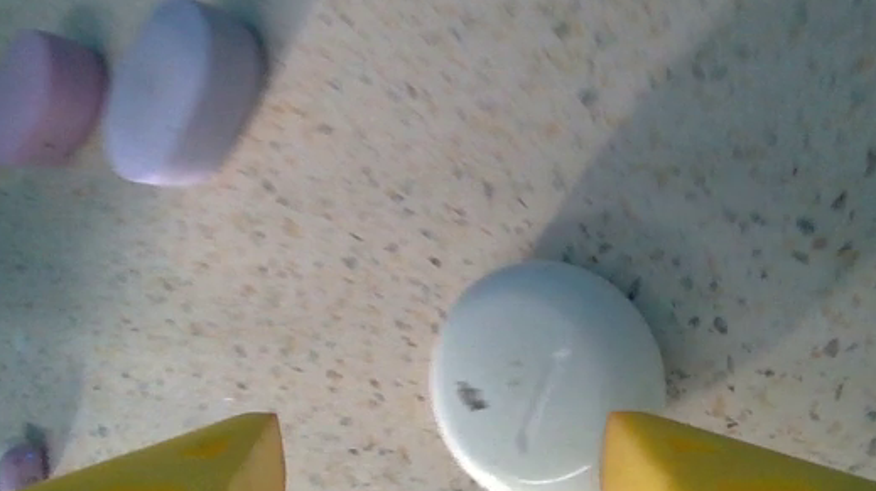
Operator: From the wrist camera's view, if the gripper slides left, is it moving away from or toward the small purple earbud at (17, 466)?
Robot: Toward
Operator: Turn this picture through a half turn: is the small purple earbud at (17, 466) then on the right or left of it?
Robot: Right
